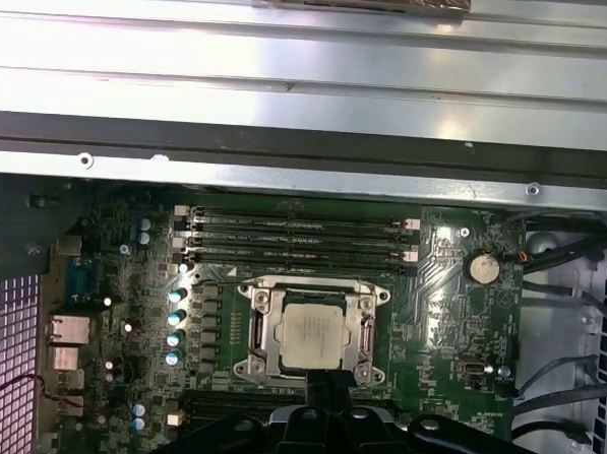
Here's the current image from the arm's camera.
In terms of distance to the camera, between the point at <161, 231> and the point at <357, 147> the larger belongs to the point at <161, 231>.
Along the camera's viewing axis, the point at <595, 412> is 11.2 in out.
Straight-line distance, the cpu at <314, 334> to the green motherboard at <457, 320>: 3.9 in.
The depth of the green motherboard at <457, 320> is 11.0 in.
